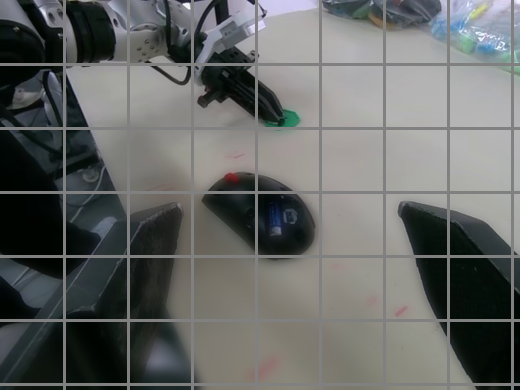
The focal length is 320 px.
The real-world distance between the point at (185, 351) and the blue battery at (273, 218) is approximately 11.3 cm.
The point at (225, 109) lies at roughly 44.4 cm from the camera.
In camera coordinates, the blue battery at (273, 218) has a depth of 25.4 cm.
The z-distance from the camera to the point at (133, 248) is 6.7 cm.
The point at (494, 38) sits 55.5 cm from the camera.
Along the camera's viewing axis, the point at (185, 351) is 20.4 cm out.
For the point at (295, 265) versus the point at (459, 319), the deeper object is the point at (295, 265).
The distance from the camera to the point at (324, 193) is 30.9 cm.
